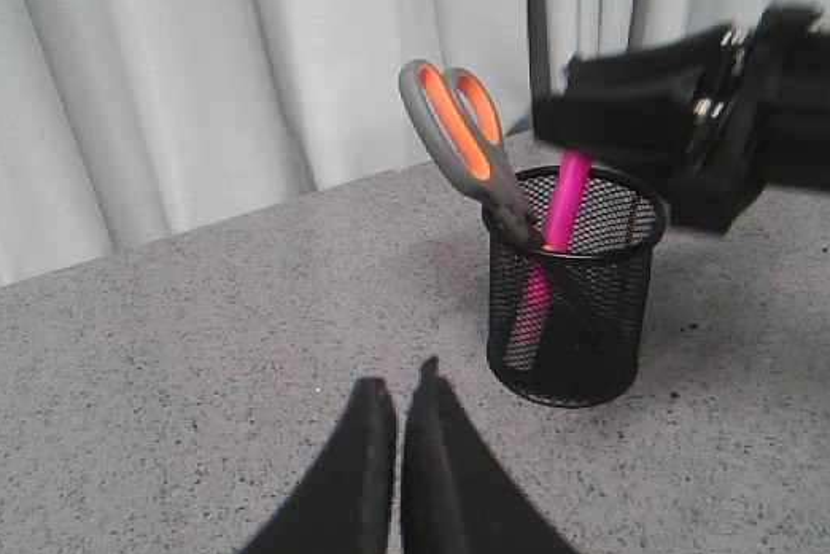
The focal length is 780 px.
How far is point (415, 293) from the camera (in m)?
0.490
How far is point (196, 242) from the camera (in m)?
0.550
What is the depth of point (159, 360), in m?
0.445
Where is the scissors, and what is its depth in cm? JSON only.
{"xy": [452, 110], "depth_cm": 37.7}
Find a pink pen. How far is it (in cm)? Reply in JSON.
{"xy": [576, 166], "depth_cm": 35.4}
